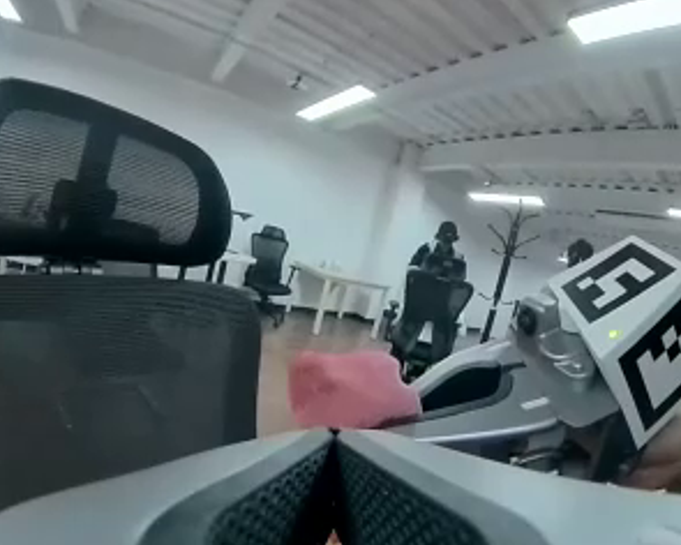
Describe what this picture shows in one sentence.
A wrist or hand-held gripper camera looks across a white-walled office-like room with black mesh chairs, pale tables, a coat rack, a person standing behind a chair, and another gripper-like device with black-and-white markers near a pink cloth.
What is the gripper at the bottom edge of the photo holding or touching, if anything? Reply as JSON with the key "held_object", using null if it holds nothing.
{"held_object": null}
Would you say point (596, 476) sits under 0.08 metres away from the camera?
No.
